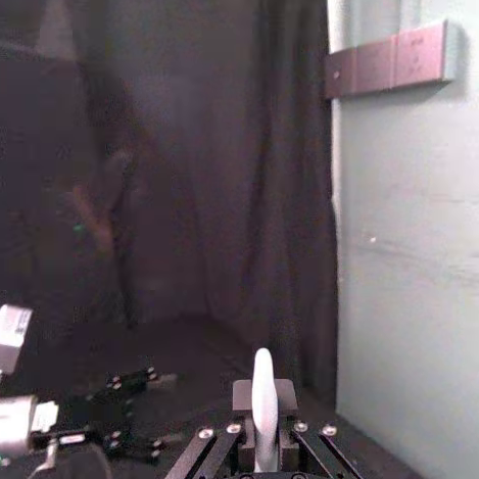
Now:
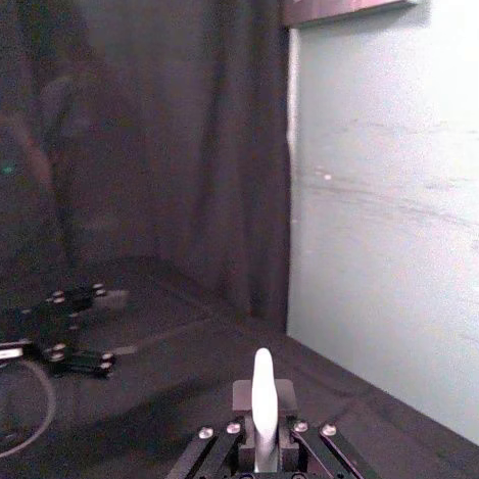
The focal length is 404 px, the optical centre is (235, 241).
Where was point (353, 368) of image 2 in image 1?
[407, 432]
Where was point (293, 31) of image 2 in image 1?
[335, 103]
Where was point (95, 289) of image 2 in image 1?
[148, 373]
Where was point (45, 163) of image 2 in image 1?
[108, 235]
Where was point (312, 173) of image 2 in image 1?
[357, 235]
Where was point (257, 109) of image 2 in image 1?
[302, 176]
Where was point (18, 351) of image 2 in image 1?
[82, 437]
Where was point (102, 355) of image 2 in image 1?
[153, 443]
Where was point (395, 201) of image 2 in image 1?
[442, 267]
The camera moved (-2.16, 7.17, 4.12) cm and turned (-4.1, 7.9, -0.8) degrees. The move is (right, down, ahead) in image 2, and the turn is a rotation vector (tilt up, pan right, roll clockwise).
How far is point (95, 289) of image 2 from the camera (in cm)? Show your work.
Same point in image 1: (148, 373)
Lens distortion: small
With the camera's turn undone = (148, 373) rotated by (4.1, -7.9, 0.8) degrees = (88, 345)
Parallax in y = 345 - 289 = 56 px
Pixels from centre = 345 - 241 = 104 px
Depth = (focal length · move down - pixels from centre · move ahead) / parallax = (404 · 7.17 - 104 · 4.12) / 56 = (2896.68 - 428.48) / 56 = 2468.2 / 56 = 44.1 cm
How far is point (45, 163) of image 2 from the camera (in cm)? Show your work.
Same point in image 1: (108, 235)
Lens distortion: small
With the camera's turn undone = (108, 235) rotated by (4.1, -7.9, 0.8) degrees = (43, 203)
Parallax in y = 203 - 163 = 40 px
Pixels from centre = 203 - 241 = -38 px
Depth = (focal length · move down - pixels from centre · move ahead) / parallax = (404 · 7.17 - (-38) · 4.12) / 40 = (2896.68 - (-156.56)) / 40 = 3053.24 / 40 = 76.3 cm
